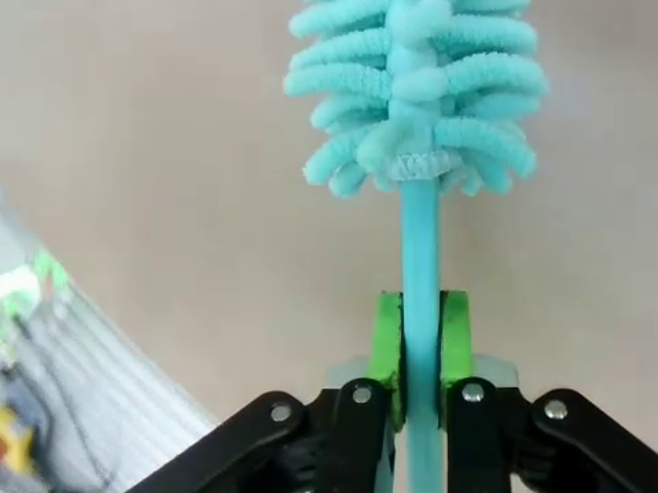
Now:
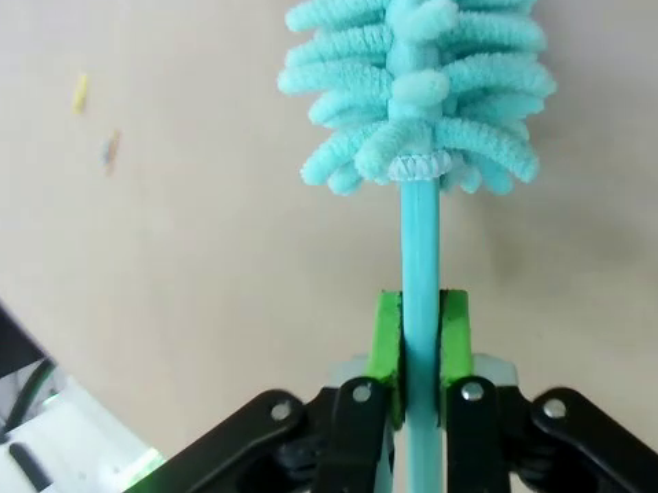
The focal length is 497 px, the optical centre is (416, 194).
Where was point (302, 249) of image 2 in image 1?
[221, 11]
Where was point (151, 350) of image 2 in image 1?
[60, 107]
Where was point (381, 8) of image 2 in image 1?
moved
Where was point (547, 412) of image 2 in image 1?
on the gripper
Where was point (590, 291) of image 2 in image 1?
hidden
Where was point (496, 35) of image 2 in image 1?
moved
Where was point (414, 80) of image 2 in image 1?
moved
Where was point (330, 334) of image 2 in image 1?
[221, 86]
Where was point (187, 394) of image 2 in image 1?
[77, 151]
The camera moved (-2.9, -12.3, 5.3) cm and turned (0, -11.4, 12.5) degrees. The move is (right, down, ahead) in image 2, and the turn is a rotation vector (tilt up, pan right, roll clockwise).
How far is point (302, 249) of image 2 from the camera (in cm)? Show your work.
Match in image 1: (221, 11)
Lens distortion: too large to triangulate
Depth ≈ 25.6 cm
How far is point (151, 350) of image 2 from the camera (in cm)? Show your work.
Match in image 1: (60, 107)
Lens distortion: too large to triangulate
Depth ≈ 30.2 cm
